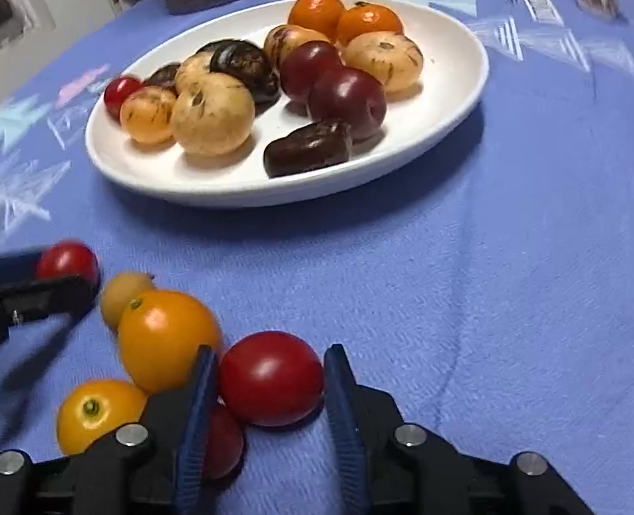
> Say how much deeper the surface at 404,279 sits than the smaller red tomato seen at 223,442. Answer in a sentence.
The additional distance from the camera to the surface at 404,279, beyond the smaller red tomato seen at 223,442, is 5.1 cm.
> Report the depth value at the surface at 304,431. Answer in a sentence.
From where the picture was taken, the surface at 304,431 is about 12.8 cm away.
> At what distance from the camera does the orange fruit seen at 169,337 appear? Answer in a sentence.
The estimated depth of the orange fruit seen at 169,337 from the camera is 12.2 cm.
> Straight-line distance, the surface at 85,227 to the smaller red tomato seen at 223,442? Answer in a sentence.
Measured point to point, the surface at 85,227 and the smaller red tomato seen at 223,442 are 16.6 cm apart.
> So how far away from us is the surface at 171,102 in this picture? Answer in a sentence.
Relative to the camera, the surface at 171,102 sits at a depth of 22.9 cm.
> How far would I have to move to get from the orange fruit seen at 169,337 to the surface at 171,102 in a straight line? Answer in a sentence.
distance from the orange fruit seen at 169,337 to the surface at 171,102 is roughly 16.8 cm
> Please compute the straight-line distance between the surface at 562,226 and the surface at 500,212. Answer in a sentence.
Taking depth into account, the surface at 562,226 and the surface at 500,212 are 3.1 cm apart.
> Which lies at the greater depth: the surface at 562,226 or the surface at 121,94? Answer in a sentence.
Of the surface at 562,226 and the surface at 121,94, the one with the larger depth is the surface at 121,94.
